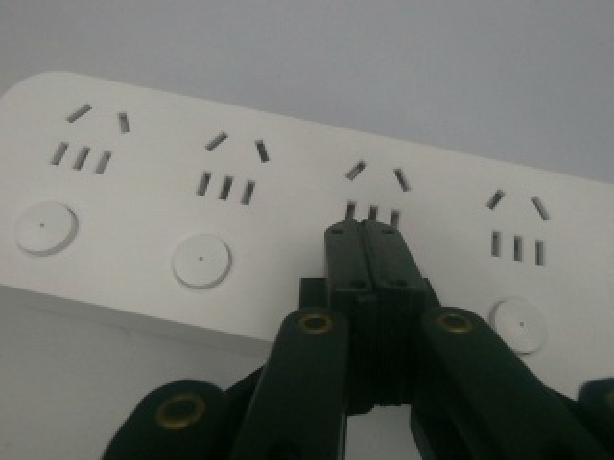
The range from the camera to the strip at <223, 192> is 12 cm.
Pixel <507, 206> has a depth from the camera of 12 cm.
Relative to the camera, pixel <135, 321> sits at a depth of 11 cm.
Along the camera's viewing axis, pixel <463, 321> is 7 cm out.
